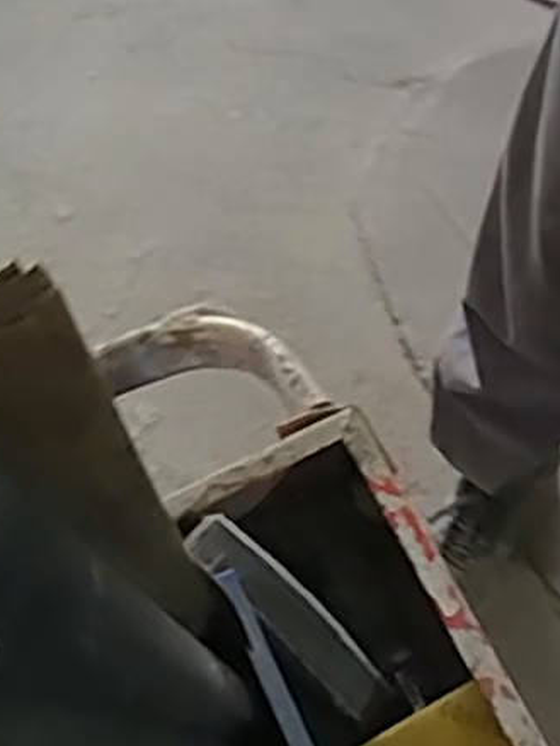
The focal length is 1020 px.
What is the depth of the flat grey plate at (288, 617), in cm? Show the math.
Edge pixels: (201, 521), (377, 706)
Real span: about 9.6 cm
Span in the image = sqrt((377 - 201)^2 + (706 - 521)^2) = 255 px
Depth = focal length * real span / span in the image = 1020 * 9.6 / 255 = 38.4 cm
